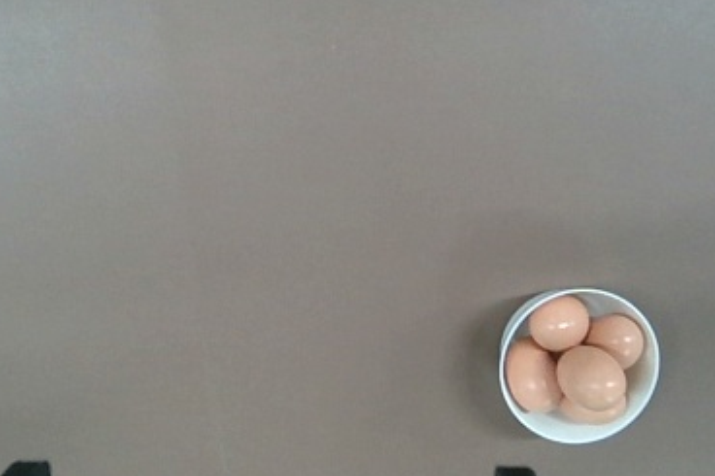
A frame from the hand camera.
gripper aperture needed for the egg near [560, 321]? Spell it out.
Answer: Forty-three millimetres.
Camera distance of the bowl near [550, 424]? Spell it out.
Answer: Five hundred sixty-four millimetres.
